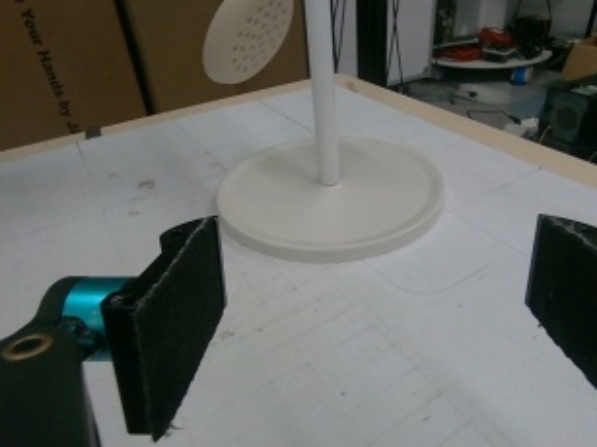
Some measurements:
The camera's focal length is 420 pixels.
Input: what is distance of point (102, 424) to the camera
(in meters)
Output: 0.23 m.
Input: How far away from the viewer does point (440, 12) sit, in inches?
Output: 108 in.
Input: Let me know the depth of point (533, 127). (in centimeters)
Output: 182 cm.
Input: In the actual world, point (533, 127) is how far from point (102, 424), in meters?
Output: 2.04 m.
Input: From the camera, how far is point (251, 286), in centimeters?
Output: 30 cm.
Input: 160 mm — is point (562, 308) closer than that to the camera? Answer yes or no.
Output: Yes.
